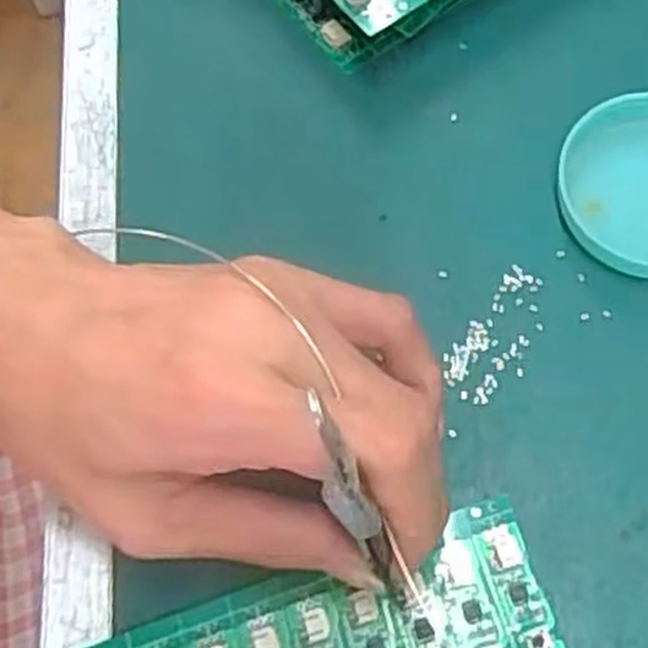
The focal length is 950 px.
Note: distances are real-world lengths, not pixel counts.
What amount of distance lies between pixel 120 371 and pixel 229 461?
1.32 inches

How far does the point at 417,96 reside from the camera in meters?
0.34

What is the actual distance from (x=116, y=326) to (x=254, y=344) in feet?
0.12

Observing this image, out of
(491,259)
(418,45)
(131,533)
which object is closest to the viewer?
(131,533)

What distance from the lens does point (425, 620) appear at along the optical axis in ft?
0.89

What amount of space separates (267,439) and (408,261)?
0.12 metres

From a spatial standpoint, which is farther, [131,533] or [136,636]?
[136,636]

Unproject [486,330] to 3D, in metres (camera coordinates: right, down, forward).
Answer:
(0.052, 0.002, 0.301)

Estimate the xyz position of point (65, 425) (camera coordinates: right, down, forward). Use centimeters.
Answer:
(-6.0, 2.3, 23.6)

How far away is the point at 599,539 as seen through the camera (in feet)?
0.91

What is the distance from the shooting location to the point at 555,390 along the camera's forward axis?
0.29 meters

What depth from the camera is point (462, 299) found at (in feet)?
1.00

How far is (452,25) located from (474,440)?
0.511 feet

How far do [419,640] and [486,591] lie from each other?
23mm

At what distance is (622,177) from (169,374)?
0.17 meters

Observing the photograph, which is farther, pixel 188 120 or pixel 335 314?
pixel 188 120

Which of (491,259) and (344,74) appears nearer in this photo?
(491,259)

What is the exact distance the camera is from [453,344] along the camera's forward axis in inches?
11.83

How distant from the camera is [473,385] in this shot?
0.30 metres

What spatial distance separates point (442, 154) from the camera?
12.90 inches

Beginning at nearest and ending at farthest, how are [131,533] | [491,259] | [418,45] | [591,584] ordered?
[131,533] < [591,584] < [491,259] < [418,45]

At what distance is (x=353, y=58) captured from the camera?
1.129 feet

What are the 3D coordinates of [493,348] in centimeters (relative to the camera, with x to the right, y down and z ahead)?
(5.3, 0.8, 29.9)
